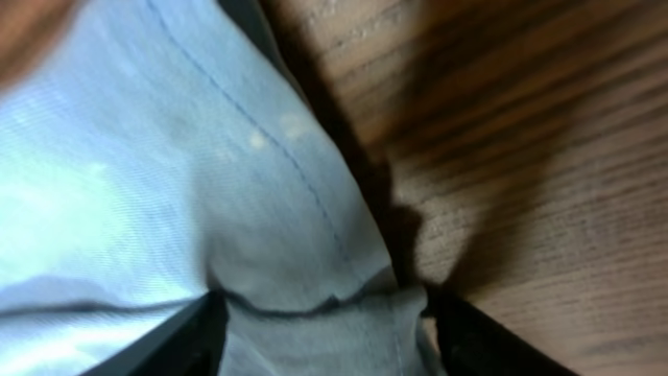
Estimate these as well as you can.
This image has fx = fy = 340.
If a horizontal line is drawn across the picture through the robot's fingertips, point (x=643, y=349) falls below it.
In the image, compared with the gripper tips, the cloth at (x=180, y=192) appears higher.
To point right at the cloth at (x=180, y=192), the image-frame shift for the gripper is up.
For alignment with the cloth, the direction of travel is left.
